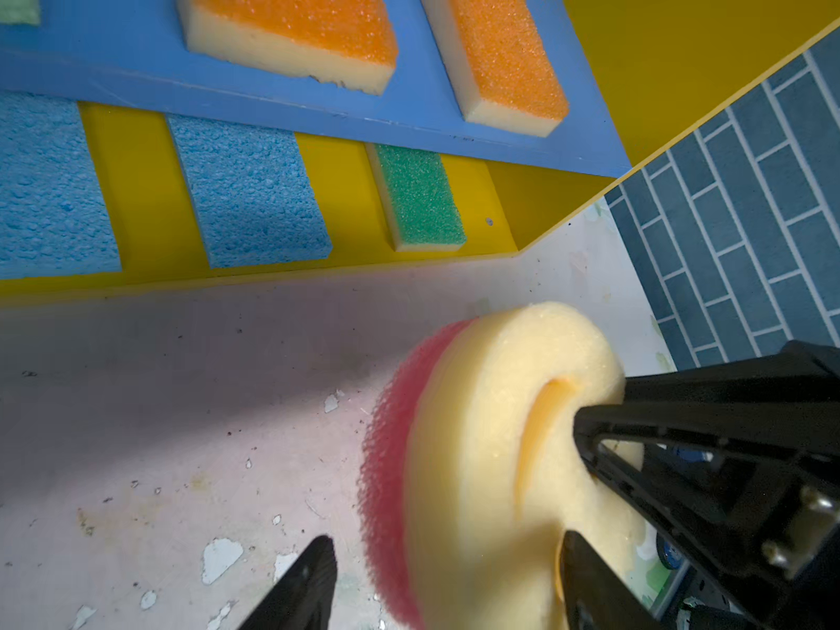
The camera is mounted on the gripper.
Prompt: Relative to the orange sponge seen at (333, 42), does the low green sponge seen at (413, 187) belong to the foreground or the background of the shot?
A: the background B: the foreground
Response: A

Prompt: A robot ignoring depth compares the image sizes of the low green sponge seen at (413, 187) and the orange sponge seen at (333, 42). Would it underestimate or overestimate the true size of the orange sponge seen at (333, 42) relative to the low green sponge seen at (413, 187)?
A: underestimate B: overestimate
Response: B

